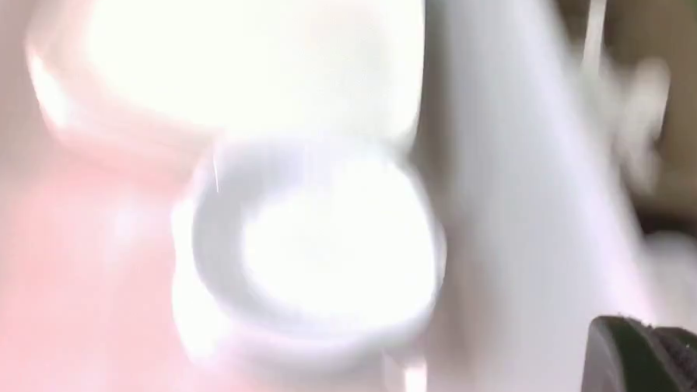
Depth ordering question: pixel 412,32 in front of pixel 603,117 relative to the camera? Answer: Yes
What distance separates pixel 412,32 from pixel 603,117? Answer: Measured in 3D, the distance from pixel 412,32 to pixel 603,117 is 188 mm.
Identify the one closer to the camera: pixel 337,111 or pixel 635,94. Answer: Between pixel 337,111 and pixel 635,94, the one more in the foreground is pixel 337,111.
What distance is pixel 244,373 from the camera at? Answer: The camera is separated from pixel 244,373 by 375 mm.
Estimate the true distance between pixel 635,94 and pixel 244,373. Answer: The distance separating pixel 635,94 and pixel 244,373 is roughly 379 mm.
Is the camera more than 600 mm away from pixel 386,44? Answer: No
